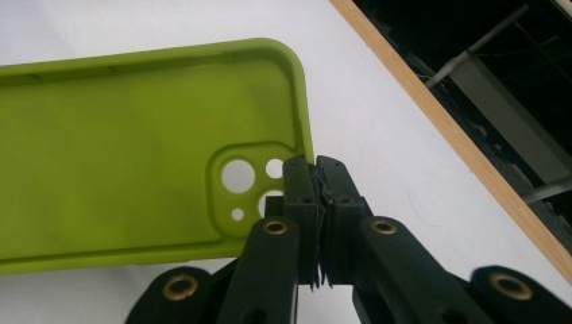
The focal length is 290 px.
Question: Which has the larger distance to the camera, the surface at (329, 74) or the surface at (379, 242)?
Answer: the surface at (329, 74)

Question: Tell me the distance from the viewpoint to the green phone case located at (122, 147). Measure in metres.
Answer: 0.094 m

Question: What's the z-distance of the surface at (332, 228) from the camera, in metres?
Answer: 0.073 m

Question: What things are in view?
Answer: A green phone case, a black gripper and a white table with a wooden edge.

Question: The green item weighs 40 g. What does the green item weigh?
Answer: 40 g

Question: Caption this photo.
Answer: A black robot gripper reaches the corner of a green phone case on a white table.

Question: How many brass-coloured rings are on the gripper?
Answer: There are four brass-coloured rings on the gripper.

